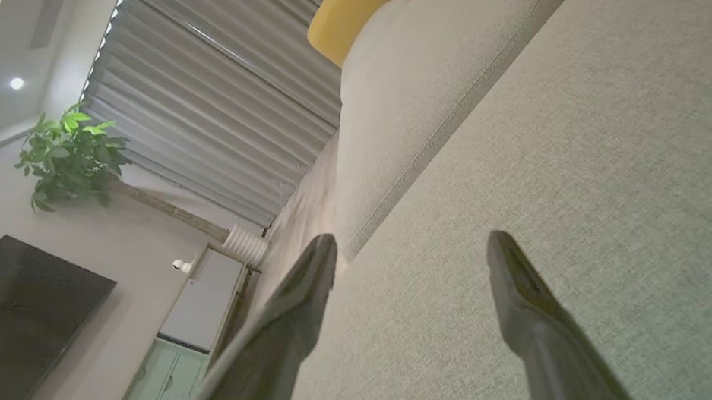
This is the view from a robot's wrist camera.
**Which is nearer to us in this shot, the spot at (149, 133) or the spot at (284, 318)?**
The spot at (284, 318).

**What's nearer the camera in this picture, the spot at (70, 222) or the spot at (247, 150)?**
The spot at (70, 222).

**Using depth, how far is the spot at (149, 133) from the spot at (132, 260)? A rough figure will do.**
~1.4 m.

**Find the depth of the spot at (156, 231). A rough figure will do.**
~3.4 m.

